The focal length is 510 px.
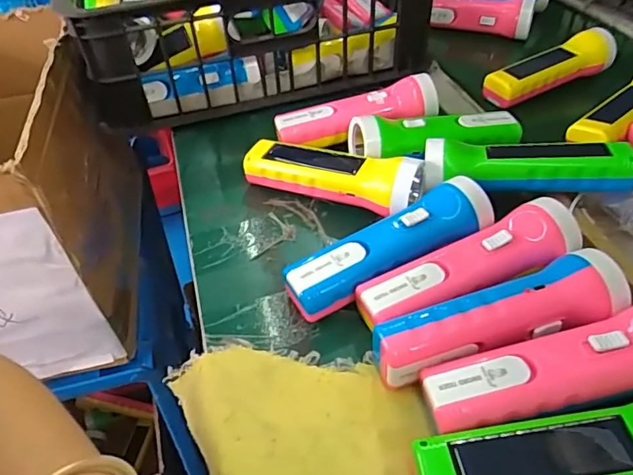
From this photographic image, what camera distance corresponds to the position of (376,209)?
425 mm

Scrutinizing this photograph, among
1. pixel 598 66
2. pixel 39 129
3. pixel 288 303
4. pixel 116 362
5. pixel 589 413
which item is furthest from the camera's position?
pixel 598 66

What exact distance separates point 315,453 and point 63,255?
281 millimetres

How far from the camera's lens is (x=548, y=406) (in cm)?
28.3

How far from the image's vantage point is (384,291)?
34.5 cm

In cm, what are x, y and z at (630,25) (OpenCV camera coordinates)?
(43.8, -29.5, 71.4)

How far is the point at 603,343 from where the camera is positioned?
0.290m

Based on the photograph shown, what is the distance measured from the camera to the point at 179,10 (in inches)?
18.99

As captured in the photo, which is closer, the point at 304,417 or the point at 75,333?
the point at 304,417

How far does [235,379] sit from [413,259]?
148 millimetres

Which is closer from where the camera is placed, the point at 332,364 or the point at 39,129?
the point at 332,364

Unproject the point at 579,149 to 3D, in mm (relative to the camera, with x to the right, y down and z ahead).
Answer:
(213, -71, 416)

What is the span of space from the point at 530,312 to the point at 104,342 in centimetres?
40.6

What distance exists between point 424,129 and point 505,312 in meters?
0.211

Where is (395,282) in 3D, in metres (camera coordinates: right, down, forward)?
(0.054, 0.031, 0.349)

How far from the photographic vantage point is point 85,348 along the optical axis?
51.1 centimetres

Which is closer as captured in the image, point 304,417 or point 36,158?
point 304,417

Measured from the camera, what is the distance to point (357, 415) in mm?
316

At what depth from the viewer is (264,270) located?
0.412 metres

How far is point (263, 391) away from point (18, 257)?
25.4cm

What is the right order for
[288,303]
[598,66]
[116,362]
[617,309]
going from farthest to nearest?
[598,66]
[116,362]
[288,303]
[617,309]

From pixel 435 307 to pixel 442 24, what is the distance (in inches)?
21.48

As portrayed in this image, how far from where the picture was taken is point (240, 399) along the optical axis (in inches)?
12.73
